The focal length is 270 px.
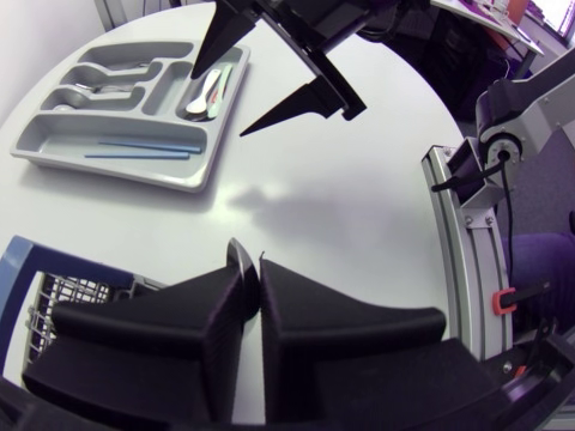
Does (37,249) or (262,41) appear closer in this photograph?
(37,249)

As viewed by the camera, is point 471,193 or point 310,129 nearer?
point 471,193

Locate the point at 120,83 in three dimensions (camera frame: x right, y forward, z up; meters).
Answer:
(-0.297, 0.379, 0.237)

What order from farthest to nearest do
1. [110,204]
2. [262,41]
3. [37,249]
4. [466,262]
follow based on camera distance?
[262,41] → [110,204] → [466,262] → [37,249]

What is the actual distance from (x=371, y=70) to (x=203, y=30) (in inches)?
14.47

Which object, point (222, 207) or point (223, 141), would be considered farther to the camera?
point (223, 141)

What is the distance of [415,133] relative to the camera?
37.7 centimetres

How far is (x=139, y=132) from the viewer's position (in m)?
0.319

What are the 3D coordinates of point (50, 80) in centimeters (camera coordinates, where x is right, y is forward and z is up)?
(-56.0, 40.2, 31.7)

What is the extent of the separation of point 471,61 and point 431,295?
1650 millimetres

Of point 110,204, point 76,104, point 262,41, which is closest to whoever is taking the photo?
point 110,204

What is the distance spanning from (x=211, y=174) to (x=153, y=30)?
1.538 ft

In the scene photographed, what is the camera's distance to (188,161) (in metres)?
0.325

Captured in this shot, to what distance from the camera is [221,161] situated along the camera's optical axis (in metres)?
0.331

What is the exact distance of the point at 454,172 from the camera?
0.293 metres

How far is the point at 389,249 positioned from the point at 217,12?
11.62 inches

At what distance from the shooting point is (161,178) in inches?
10.71

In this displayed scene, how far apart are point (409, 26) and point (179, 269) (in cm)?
238.9

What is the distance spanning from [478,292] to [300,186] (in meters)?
0.251

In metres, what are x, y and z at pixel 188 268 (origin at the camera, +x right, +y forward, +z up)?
(-0.104, 0.273, -0.058)

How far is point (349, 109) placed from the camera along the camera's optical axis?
0.199m

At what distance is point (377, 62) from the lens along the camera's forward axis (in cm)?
44.8

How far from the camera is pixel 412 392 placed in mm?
32
